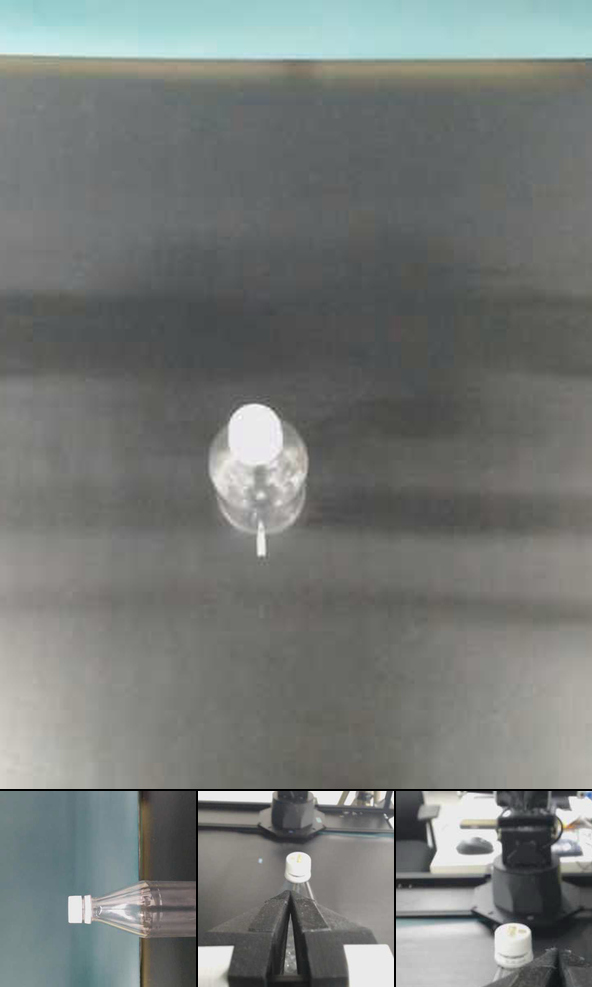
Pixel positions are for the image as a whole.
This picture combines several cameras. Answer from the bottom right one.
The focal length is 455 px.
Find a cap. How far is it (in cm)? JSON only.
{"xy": [512, 945], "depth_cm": 37.2}
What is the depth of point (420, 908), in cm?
88.8
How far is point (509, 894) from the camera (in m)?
0.772
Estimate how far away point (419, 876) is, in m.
0.995
